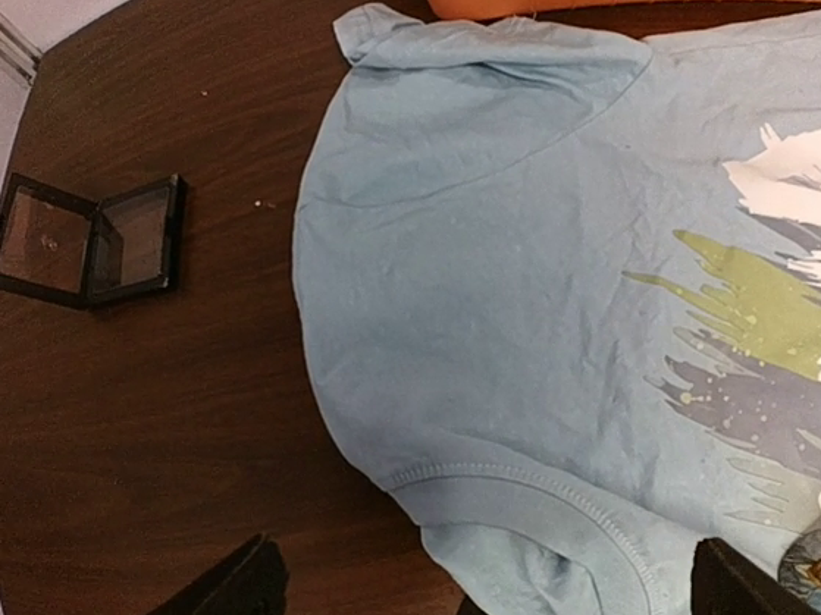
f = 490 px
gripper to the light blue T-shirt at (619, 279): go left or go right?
That's right.
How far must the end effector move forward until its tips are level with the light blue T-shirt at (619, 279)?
It's 135 millimetres.
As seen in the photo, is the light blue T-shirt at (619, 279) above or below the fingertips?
In the photo, the light blue T-shirt at (619, 279) is above the fingertips.
